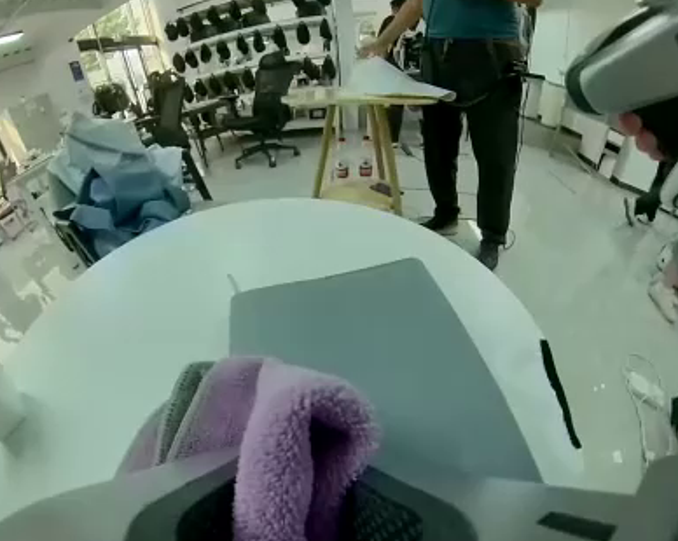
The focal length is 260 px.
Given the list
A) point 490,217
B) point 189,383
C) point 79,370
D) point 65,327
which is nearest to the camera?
point 189,383

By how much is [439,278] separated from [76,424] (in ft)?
0.98

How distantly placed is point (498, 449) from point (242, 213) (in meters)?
0.32

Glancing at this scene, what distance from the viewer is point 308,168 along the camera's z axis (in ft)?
7.74

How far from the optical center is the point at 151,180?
0.70m

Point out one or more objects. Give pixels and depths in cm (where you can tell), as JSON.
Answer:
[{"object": "notebook", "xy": [397, 358], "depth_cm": 14.6}, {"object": "person", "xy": [470, 34]}, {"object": "cloth", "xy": [289, 470]}]

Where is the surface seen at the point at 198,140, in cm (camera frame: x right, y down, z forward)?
(-153.1, -155.3, 265.7)

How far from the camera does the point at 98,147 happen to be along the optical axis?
632 millimetres

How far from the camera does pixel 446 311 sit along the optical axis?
172 mm

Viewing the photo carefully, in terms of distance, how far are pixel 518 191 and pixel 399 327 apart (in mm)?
2477

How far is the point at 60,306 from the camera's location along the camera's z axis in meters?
0.19

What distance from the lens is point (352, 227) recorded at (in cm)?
27.5

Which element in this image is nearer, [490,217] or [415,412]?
[415,412]

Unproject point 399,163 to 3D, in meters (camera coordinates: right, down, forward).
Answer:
(0.549, -0.962, 2.360)

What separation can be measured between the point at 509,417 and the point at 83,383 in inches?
11.28

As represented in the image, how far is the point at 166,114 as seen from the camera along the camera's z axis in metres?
1.90

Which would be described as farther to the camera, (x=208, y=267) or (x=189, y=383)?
(x=208, y=267)

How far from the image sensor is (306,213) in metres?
0.30
